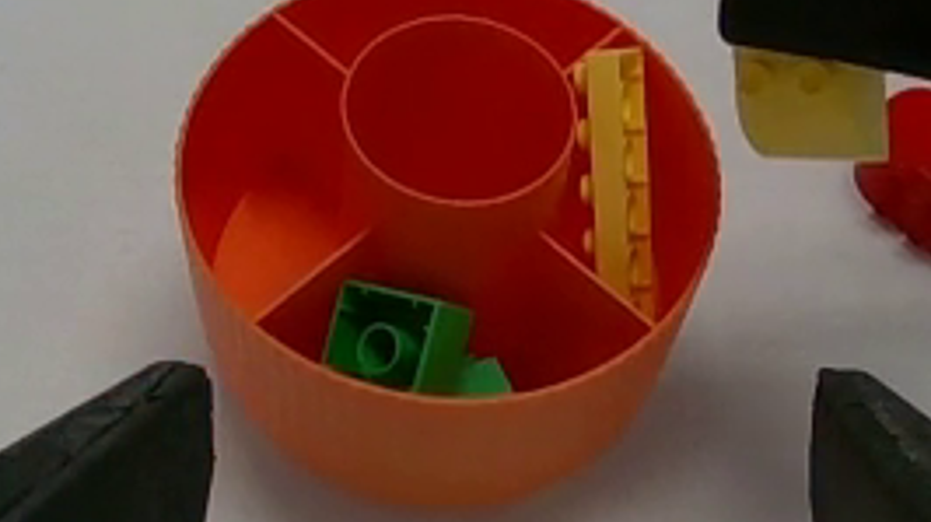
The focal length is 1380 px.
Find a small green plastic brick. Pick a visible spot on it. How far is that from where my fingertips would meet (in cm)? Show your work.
Where the fingertips would meet: at (505, 393), depth ≈ 14.9 cm
Small green plastic brick: at (397, 338), depth ≈ 35.8 cm
Forward = object depth − fingertip depth = 35.8 − 14.9 = 20.9 cm
Right of the fingertips ≈ -3.6 cm
Down from the fingertips ≈ 0.9 cm
Total distance = √(forward² + right² + down²) = √(20.9² + (-3.6)² + 0.9²) = 21.2 cm
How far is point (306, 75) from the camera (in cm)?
41.1
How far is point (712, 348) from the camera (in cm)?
46.7
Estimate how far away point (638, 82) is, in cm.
40.9
